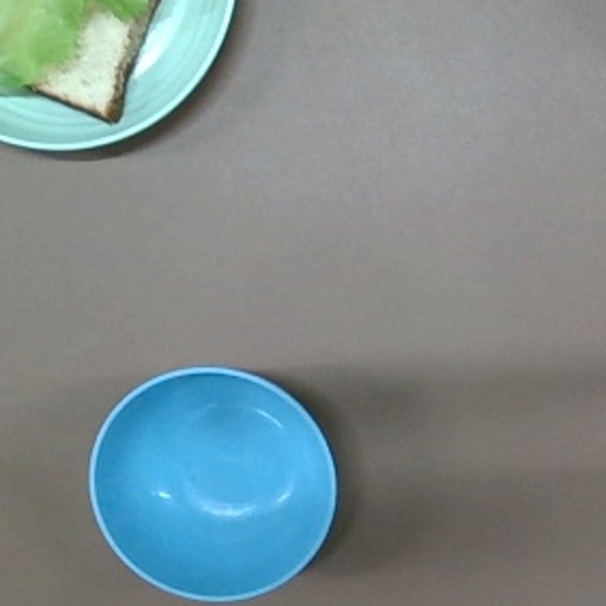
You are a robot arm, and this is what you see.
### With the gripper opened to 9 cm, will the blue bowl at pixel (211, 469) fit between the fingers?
No

